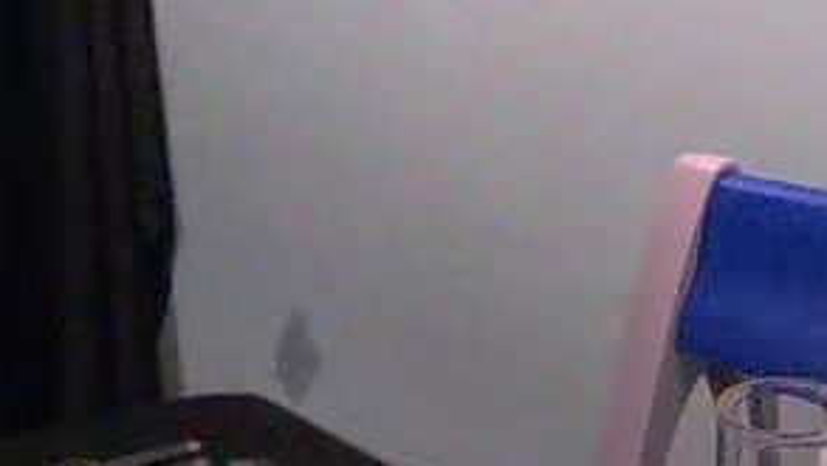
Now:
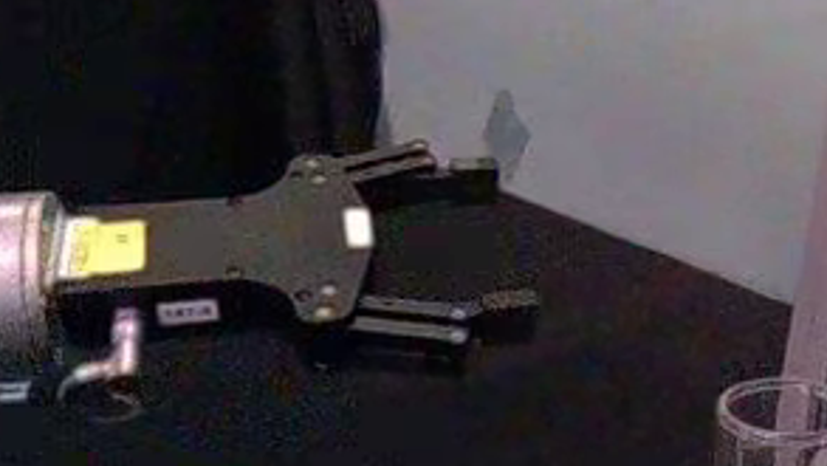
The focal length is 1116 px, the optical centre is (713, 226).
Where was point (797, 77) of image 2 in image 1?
[588, 344]
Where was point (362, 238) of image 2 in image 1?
out of view
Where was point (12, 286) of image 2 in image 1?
out of view
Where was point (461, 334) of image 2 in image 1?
out of view
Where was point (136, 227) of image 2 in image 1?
out of view
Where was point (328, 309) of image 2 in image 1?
out of view
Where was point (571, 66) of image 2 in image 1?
[370, 299]
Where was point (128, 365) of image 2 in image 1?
out of view
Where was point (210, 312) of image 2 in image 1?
out of view
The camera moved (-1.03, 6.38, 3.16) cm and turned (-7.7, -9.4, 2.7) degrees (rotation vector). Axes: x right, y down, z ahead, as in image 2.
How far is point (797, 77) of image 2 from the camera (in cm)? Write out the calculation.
Same point in image 1: (588, 344)
Lens distortion: small
With the camera's turn undone = (588, 344) rotated by (7.7, 9.4, -2.7) degrees = (774, 194)
Shift in y = 194 − 77 = 117 px
Pixels from centre = 194 − 226 = -32 px
Depth = (focal length × move down − pixels from centre × move ahead) / shift = (1116 × 6.38 − (-32) × 3.16) / 117 = (7120.08 − (-101.12)) / 117 = 7221.2 / 117 = 61.7 cm
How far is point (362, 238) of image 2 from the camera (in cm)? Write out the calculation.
Same point in image 1: out of view, so can't triangulate
Depth ≈ 37.9 cm
